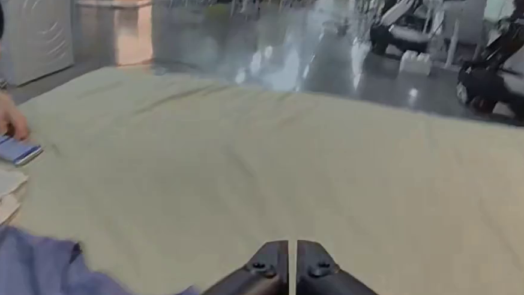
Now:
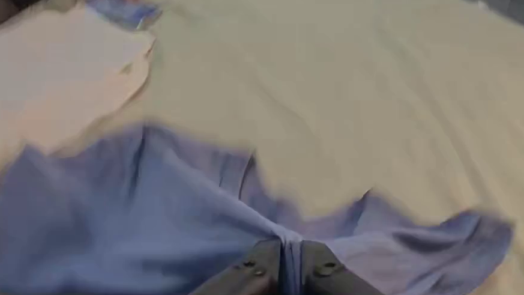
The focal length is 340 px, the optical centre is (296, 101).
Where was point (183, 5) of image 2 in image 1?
[61, 141]
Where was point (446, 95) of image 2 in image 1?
[294, 201]
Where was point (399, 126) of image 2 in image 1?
[231, 239]
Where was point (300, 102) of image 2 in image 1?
[138, 226]
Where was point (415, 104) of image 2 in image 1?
[254, 215]
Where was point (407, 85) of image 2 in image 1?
[250, 197]
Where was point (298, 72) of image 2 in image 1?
[143, 199]
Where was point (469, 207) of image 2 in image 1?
out of view
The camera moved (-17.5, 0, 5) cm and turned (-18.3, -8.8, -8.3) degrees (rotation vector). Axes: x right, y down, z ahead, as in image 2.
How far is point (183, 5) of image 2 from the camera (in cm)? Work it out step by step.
In image 1: (61, 141)
Lens distortion: too large to triangulate
Depth by eye: about 59.5 cm
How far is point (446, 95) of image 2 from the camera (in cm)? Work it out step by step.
In image 1: (294, 201)
Lens distortion: too large to triangulate
Depth by eye: about 52.4 cm
